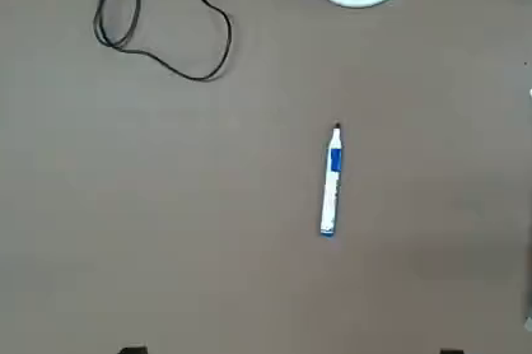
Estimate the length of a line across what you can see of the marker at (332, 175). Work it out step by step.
Real span ≈ 13.9 cm
Edge pixels: (327, 236), (337, 123)
Span in the image = √((337 - 327)² + (236 - 123)²) = 113 px
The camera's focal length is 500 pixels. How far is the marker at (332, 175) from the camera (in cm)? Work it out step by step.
Distance = focal length · real span / span in the image = 500 · 13.9 / 113 = 61.5 cm
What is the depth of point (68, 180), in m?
0.61
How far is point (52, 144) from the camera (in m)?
0.61
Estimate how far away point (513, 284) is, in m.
0.62
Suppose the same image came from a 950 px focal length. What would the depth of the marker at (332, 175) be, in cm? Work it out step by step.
Distance = focal length · real span / span in the image = 950 · 13.9 / 113 = 116.9 cm
